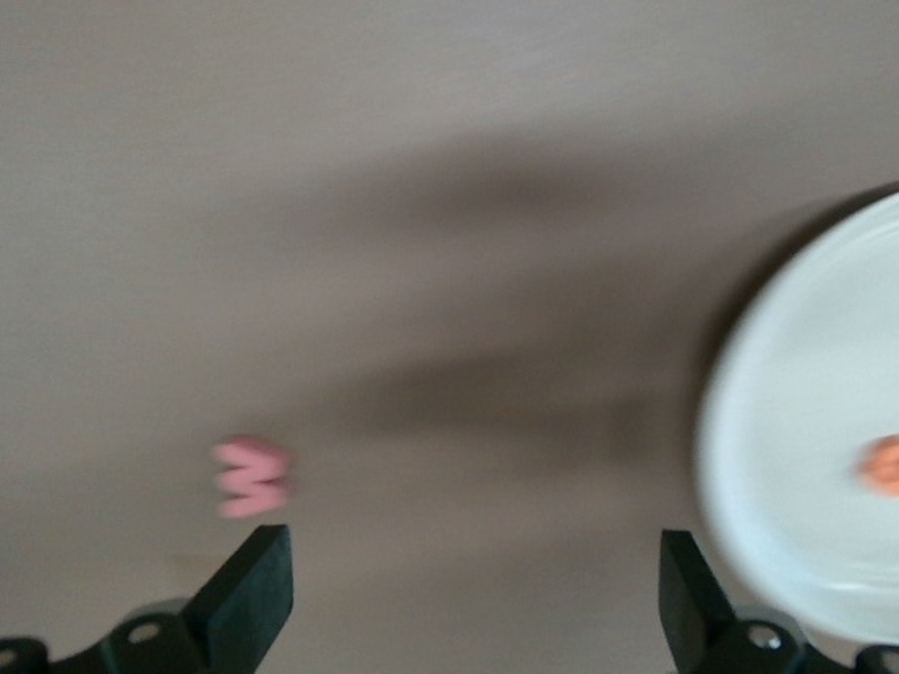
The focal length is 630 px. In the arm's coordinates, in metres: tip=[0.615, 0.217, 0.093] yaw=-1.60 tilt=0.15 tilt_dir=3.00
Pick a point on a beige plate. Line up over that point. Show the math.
Beige plate: at (810, 571)
Going straight down, the gripper lands at: (497, 397)
Offset right in the picture ≈ 0.132 m
Offset up in the picture ≈ -0.076 m
Picture right, in the arm's axes = (cos(yaw), sin(yaw)) = (cos(-1.60), sin(-1.60)) = (-0.029, -1.000)
Picture up, in the arm's axes = (-sin(yaw), cos(yaw)) = (1.000, -0.029)
Move = offset right × picture right + offset up × picture up = 0.132 × (-0.029, -1.000) + (-0.076) × (1.000, -0.029) = (-0.080, -0.130) m
Goal = tip + move = (0.615, 0.217) + (-0.080, -0.130) = (0.535, 0.087) m
Distance to move = √((-0.080)² + (-0.130)²) = 0.153 m
Lined up before the move (within 0.02 m)? 0.153 ≥ 0.02, so no
